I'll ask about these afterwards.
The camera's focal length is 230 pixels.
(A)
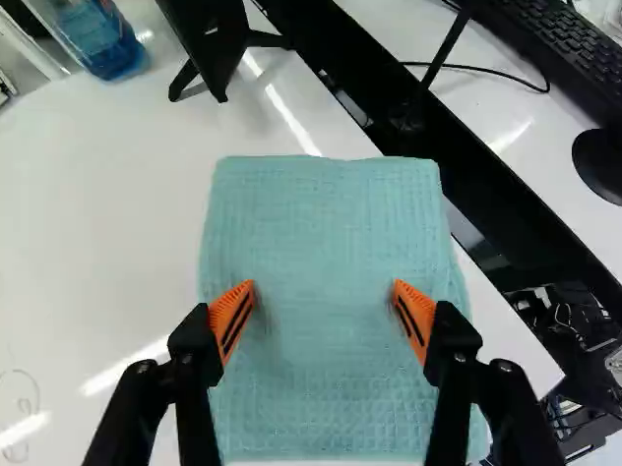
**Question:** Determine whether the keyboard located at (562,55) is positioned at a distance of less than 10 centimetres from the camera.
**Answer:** No

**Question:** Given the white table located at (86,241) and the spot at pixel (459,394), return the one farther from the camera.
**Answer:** Of the white table located at (86,241) and the spot at pixel (459,394), the one farther from the camera is the white table located at (86,241).

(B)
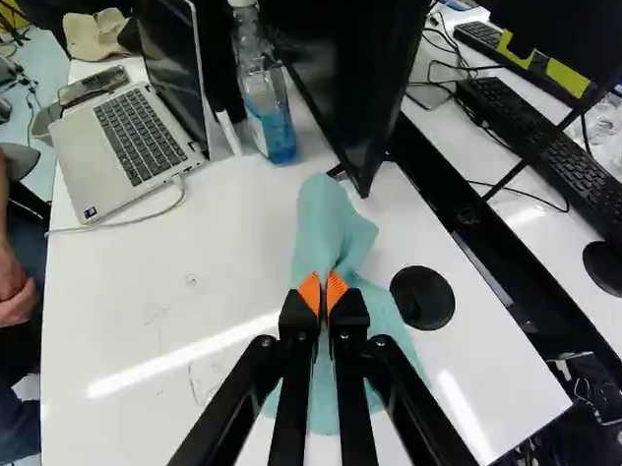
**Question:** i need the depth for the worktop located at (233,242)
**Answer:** From where the picture was taken, the worktop located at (233,242) is about 37.2 centimetres away.

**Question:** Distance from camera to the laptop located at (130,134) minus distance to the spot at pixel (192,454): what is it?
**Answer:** The depth of the laptop located at (130,134) exceeds that of the spot at pixel (192,454) by 39.8 centimetres.

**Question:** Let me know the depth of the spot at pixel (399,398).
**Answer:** In camera coordinates, the spot at pixel (399,398) has a depth of 9.6 centimetres.

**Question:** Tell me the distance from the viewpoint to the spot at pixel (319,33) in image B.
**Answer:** The spot at pixel (319,33) in image B appears at a camera distance of 30.5 centimetres.

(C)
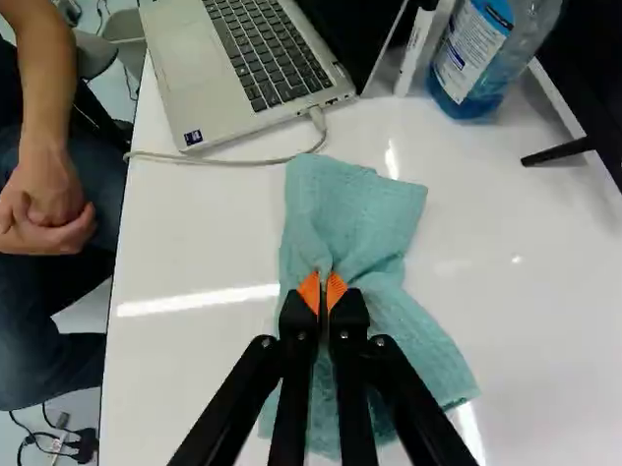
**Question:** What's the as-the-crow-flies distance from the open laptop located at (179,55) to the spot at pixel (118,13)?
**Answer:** A string stretched from the open laptop located at (179,55) to the spot at pixel (118,13) would measure 131.4 centimetres.

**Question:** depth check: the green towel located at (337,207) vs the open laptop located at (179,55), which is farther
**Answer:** Between the green towel located at (337,207) and the open laptop located at (179,55), the object deeper in the scene is the open laptop.

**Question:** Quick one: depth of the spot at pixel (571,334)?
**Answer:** Looking through the camera, the spot at pixel (571,334) is about 19.0 centimetres away.

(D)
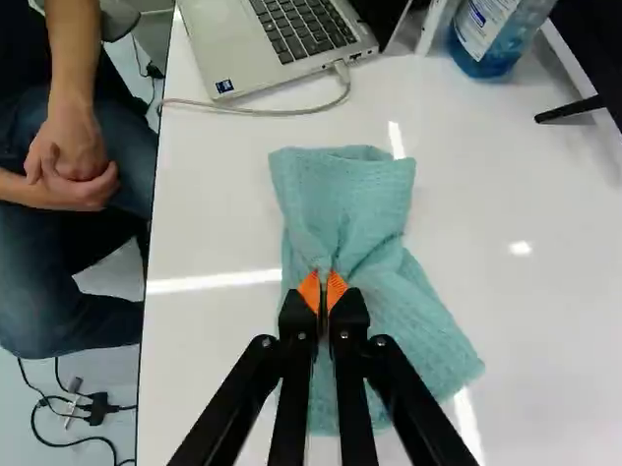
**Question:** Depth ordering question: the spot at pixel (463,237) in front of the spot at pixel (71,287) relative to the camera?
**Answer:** Yes

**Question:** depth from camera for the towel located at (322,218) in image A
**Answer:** In camera coordinates, the towel located at (322,218) in image A has a depth of 20.5 centimetres.

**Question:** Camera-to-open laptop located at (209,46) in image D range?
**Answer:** The range from the camera to the open laptop located at (209,46) in image D is 30.9 centimetres.

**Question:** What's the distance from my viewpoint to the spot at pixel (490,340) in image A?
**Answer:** The depth of the spot at pixel (490,340) in image A is 18.0 centimetres.

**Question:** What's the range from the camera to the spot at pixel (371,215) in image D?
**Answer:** Measured from the camera, the spot at pixel (371,215) in image D is 20.4 centimetres away.

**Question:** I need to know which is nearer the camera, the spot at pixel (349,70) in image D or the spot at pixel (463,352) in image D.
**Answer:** Out of the spot at pixel (349,70) in image D and the spot at pixel (463,352) in image D, closest to the camera is the spot at pixel (463,352) in image D.

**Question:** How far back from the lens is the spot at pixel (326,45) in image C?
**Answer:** The z-distance from the camera to the spot at pixel (326,45) in image C is 31.9 centimetres.

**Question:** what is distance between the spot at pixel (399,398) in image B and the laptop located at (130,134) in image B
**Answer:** The distance separating the spot at pixel (399,398) in image B and the laptop located at (130,134) in image B is roughly 60.3 centimetres.

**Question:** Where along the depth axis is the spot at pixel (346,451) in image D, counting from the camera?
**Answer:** As far as I can tell, the spot at pixel (346,451) in image D is 7.6 centimetres from the camera.

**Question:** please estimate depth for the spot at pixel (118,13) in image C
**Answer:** The distance between the lens and the spot at pixel (118,13) in image C is 110.6 centimetres.

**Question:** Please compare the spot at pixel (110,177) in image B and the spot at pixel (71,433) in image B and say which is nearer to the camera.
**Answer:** In the depth comparison of the spot at pixel (110,177) in image B and the spot at pixel (71,433) in image B, the closer one is the spot at pixel (71,433) in image B.

